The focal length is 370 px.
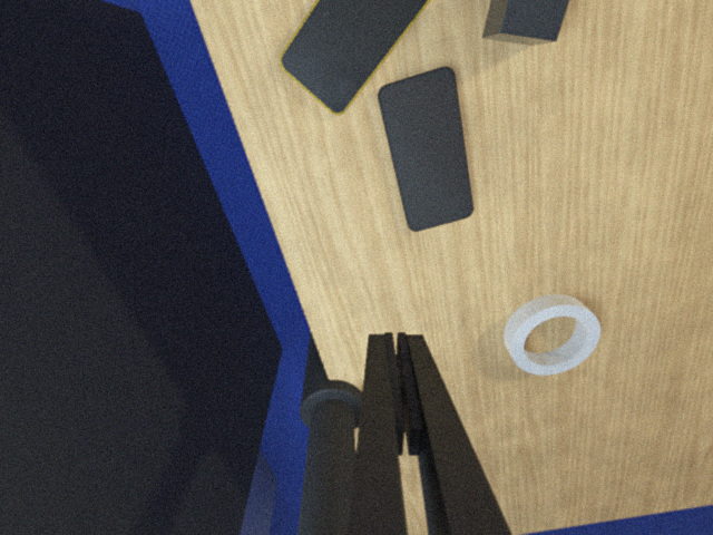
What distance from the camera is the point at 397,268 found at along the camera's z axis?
0.422m

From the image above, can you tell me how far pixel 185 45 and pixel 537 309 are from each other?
1.011m

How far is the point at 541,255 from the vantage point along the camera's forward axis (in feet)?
1.377

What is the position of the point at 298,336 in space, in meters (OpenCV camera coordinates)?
(-0.214, 0.250, 1.349)

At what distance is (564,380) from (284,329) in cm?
99.1

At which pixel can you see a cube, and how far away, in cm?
[525,21], 27.8 cm

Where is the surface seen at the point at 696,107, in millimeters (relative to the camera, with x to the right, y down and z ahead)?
(324, -152, 352)

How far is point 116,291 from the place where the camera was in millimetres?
613

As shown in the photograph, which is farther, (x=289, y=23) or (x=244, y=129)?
(x=244, y=129)

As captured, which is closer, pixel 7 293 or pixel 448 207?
pixel 448 207

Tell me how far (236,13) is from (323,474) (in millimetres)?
443

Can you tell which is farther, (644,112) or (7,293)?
(7,293)

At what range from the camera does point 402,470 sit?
23.25 inches

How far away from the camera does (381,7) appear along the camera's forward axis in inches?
11.89

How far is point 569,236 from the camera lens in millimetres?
410

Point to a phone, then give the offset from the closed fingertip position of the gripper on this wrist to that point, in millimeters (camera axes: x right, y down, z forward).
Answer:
(428, 147), offset (59, -136, 253)

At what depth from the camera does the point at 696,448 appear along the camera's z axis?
0.584 meters

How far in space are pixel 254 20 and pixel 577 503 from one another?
2.778 ft

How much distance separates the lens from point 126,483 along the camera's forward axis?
54.8cm
